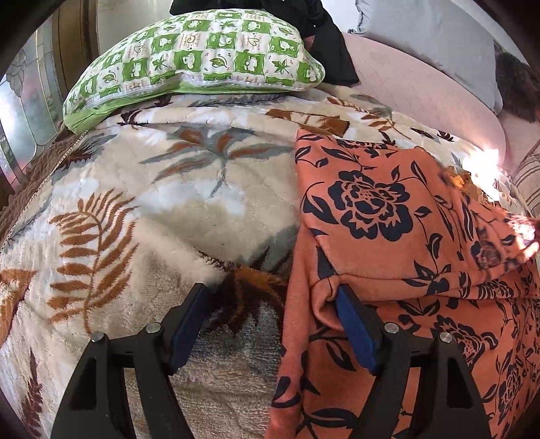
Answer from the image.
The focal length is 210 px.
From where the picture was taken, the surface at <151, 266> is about 12.1 cm away.
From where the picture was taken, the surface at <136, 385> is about 7.3 cm away.
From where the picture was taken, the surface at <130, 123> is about 25.5 cm away.
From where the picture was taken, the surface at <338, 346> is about 9.6 cm away.
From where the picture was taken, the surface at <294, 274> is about 11.7 cm away.
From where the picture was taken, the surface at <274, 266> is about 13.7 cm away.
